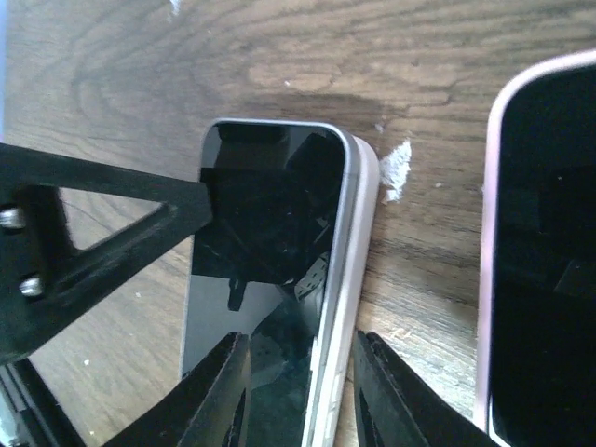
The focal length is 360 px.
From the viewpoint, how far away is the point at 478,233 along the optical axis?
0.343ft

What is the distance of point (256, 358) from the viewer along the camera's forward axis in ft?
0.450

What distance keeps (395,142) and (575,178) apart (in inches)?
2.06

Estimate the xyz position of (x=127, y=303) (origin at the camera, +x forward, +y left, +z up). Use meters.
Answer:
(0.241, 0.113, -0.053)

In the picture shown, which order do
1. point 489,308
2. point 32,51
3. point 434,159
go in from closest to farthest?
point 489,308, point 434,159, point 32,51

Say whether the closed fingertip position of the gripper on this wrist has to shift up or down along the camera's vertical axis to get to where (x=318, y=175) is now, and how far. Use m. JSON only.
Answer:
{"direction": "up", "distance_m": 0.050}

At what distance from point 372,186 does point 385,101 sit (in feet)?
0.099

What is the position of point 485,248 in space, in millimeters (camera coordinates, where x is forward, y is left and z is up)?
(92, -48, -6)

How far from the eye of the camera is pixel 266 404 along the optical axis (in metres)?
0.136

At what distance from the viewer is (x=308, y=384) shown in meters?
0.121

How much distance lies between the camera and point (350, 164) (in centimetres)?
11.0

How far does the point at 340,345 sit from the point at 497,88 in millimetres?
91

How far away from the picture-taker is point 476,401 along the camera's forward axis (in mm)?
95

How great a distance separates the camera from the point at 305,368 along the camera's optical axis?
123 millimetres

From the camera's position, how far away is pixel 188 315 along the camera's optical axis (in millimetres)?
161

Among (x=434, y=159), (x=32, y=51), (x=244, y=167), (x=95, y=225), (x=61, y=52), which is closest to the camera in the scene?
(x=434, y=159)

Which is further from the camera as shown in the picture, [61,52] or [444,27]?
[61,52]

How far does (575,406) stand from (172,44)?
22.8 cm

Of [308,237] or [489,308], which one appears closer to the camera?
[489,308]

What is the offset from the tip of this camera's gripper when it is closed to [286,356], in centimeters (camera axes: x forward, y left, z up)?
(3.3, 0.5, -1.3)

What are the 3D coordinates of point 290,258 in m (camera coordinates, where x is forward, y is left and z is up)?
(0.126, 0.002, -0.012)

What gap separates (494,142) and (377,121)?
1.69 inches

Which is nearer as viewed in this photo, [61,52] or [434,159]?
[434,159]

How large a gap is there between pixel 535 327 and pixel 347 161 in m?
0.065

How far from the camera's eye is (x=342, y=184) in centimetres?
11.2

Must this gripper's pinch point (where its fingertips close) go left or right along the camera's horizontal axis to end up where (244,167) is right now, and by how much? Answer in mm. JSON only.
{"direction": "left", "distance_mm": 21}

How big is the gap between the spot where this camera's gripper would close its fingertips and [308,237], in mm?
39
